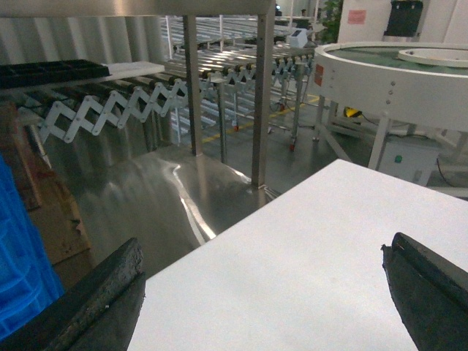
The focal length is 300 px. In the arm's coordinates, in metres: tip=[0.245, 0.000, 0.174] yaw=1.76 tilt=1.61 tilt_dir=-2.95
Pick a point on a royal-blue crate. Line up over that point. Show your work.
Royal-blue crate: pixel (18, 271)
Going straight down, the gripper lands: below the image
Error right in the image ≈ -0.242 m
Error up in the image ≈ 0.151 m
Image right, in the arm's axes = (cos(yaw), sin(yaw)) = (cos(1.76), sin(1.76)) = (-0.188, 0.982)
Image up, in the arm's axes = (-sin(yaw), cos(yaw)) = (-0.982, -0.188)
Move = error right · image right + error up · image up = -0.242 · (-0.188, 0.982) + 0.151 · (-0.982, -0.188) = (-0.103, -0.266) m
New position = tip + move = (0.245, 0.000) + (-0.103, -0.266) = (0.142, -0.266) m
Length of the move = √((-0.103)² + (-0.266)²) = 0.285 m
Already lined up (within 0.02 m)? 0.285 ≥ 0.02, so no
